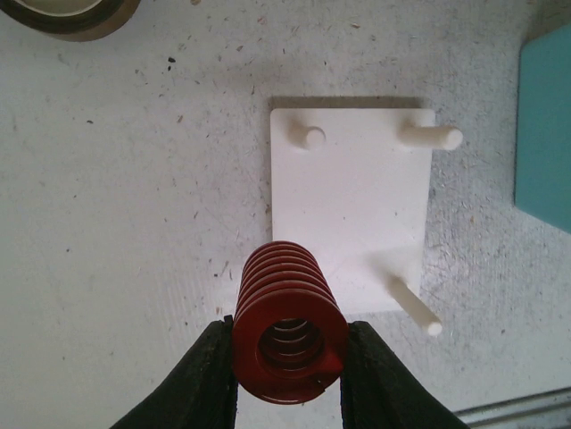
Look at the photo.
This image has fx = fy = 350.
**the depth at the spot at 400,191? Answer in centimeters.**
26.0 cm

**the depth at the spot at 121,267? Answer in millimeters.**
265 mm

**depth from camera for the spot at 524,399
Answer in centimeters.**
34.4 cm

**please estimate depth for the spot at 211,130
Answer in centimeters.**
24.8 cm

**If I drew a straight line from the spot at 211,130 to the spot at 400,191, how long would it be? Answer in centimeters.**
14.5 cm

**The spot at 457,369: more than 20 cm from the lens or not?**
Yes

